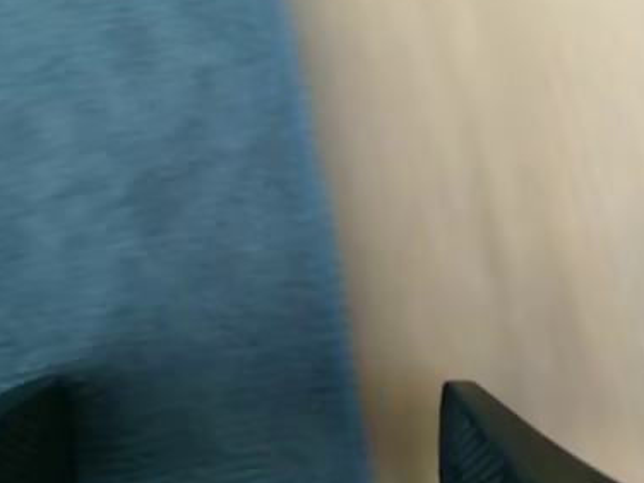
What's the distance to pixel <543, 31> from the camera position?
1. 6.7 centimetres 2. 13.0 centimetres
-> 2
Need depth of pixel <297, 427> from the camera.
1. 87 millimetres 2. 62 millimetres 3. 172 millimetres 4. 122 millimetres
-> 4
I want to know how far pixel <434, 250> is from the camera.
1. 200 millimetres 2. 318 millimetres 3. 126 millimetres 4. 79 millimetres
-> 3
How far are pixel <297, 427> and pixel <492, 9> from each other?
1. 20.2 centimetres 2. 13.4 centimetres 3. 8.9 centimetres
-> 3
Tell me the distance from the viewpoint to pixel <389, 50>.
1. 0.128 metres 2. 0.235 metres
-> 1
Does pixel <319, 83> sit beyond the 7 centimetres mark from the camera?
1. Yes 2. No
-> 1
